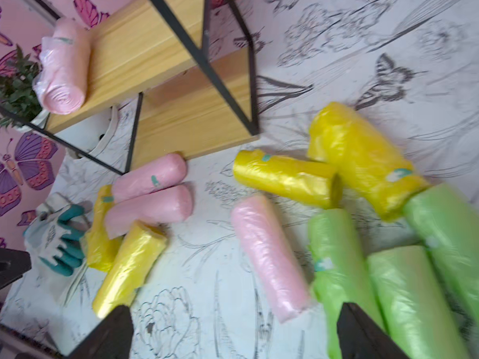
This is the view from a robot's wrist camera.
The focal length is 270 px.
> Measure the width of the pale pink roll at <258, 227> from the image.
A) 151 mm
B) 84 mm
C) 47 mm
C)
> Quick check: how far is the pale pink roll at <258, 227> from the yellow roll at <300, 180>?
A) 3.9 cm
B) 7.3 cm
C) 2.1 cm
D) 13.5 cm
B)
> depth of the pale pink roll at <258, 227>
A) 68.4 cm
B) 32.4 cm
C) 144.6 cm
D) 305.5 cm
B)
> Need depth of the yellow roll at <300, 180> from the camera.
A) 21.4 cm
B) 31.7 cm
B)
